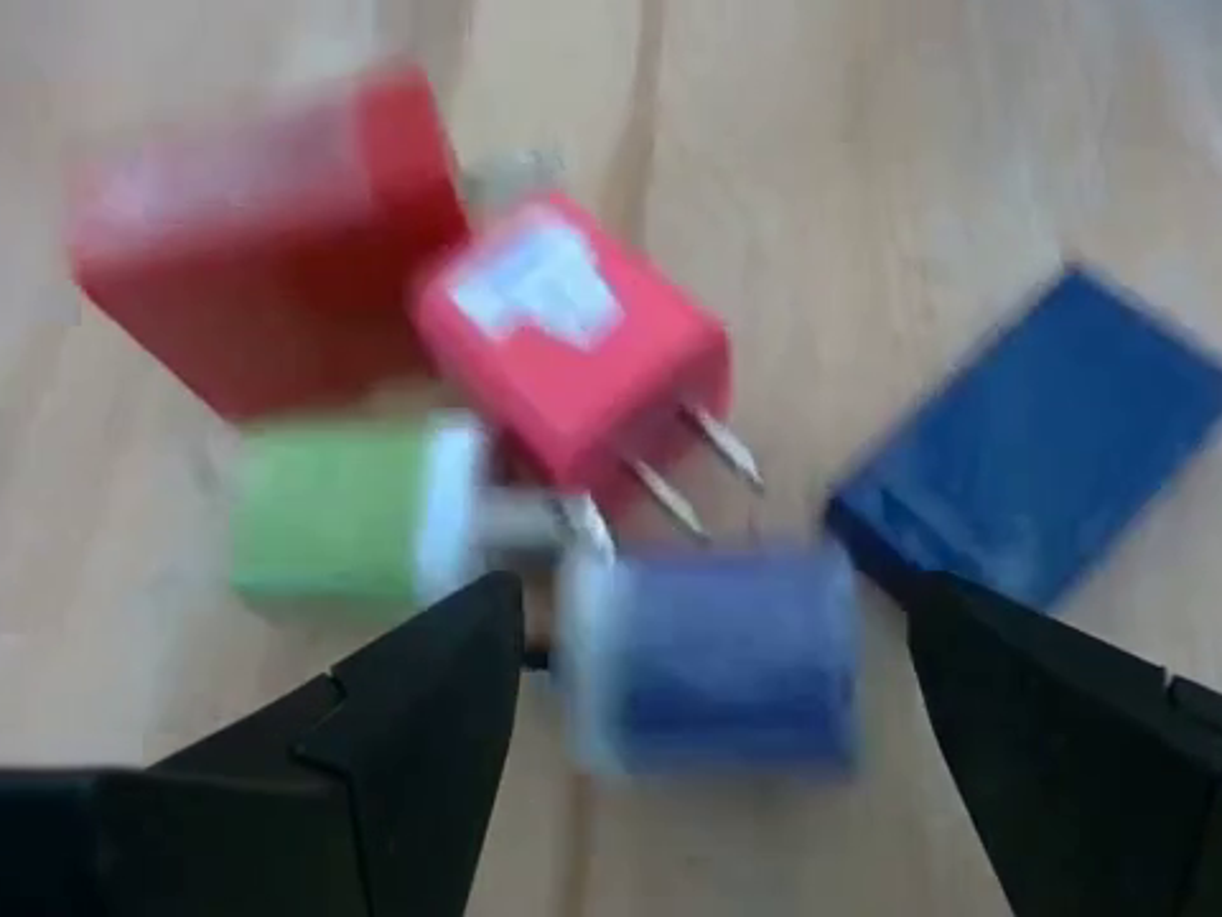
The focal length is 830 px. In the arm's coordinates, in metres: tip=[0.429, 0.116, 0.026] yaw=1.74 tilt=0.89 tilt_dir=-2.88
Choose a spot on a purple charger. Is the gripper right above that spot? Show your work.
Purple charger: pixel (721, 658)
Going straight down, the gripper lands at: (715, 603)
Gap right in the image ≈ 0.000 m
Gap up in the image ≈ -0.009 m
Image right, in the arm's axes = (cos(yaw), sin(yaw)) = (cos(1.74), sin(1.74)) = (-0.168, 0.986)
Image up, in the arm's axes = (-sin(yaw), cos(yaw)) = (-0.986, -0.168)
Move = gap right · image right + gap up · image up = 0.000 · (-0.168, 0.986) + (-0.009) · (-0.986, -0.168) = (0.009, 0.002) m
New position = tip + move = (0.429, 0.116) + (0.009, 0.002) = (0.438, 0.118) m
Length of the move = √(0.009² + 0.002²) = 0.009 m
Lined up (within 0.02 m)? 0.009 < 0.02, so yes
